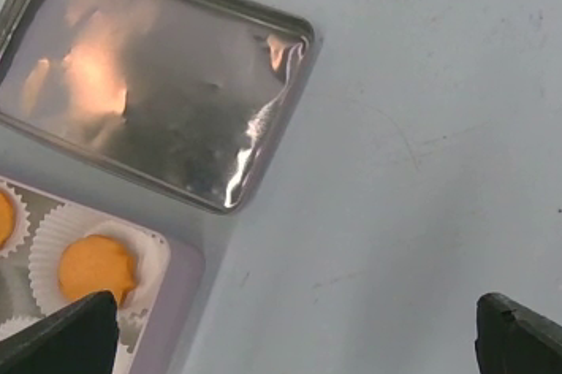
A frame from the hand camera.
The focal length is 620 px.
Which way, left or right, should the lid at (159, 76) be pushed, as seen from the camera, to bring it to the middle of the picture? right
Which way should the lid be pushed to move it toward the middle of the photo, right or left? right
